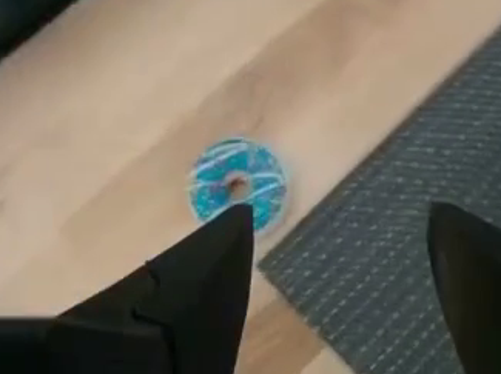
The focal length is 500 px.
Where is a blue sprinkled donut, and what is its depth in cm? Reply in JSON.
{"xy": [236, 162], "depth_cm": 23.0}
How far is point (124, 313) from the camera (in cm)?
6.1
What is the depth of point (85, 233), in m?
0.242
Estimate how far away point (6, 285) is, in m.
0.239
